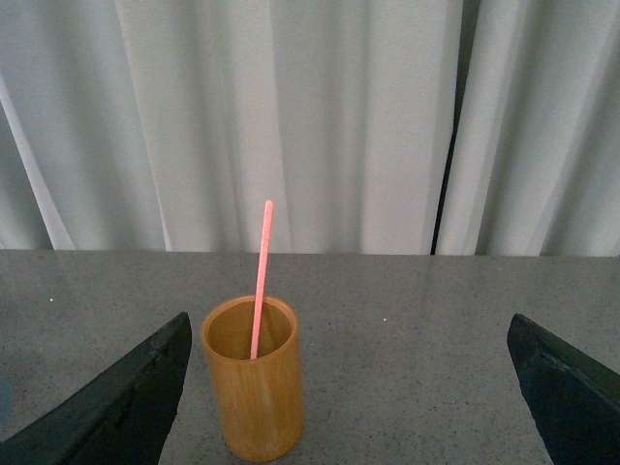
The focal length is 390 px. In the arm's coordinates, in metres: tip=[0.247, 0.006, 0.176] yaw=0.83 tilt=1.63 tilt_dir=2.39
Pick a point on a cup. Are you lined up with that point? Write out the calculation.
Cup: at (257, 391)
Going straight down, the gripper lands: below the image
Gap right in the image ~ -0.053 m
Gap up in the image ~ 0.134 m
Image right, in the arm's axes = (cos(yaw), sin(yaw)) = (cos(0.83), sin(0.83)) = (0.675, 0.738)
Image up, in the arm's axes = (-sin(yaw), cos(yaw)) = (-0.738, 0.675)
Move = gap right * image right + gap up * image up = -0.053 * (0.675, 0.738) + 0.134 * (-0.738, 0.675) = (-0.135, 0.051) m
Goal = tip + move = (0.247, 0.006) + (-0.135, 0.051) = (0.112, 0.057) m
Length of the move = sqrt((-0.135)**2 + 0.051**2) = 0.144 m
Lined up (within 0.02 m)? 0.144 >= 0.02, so no
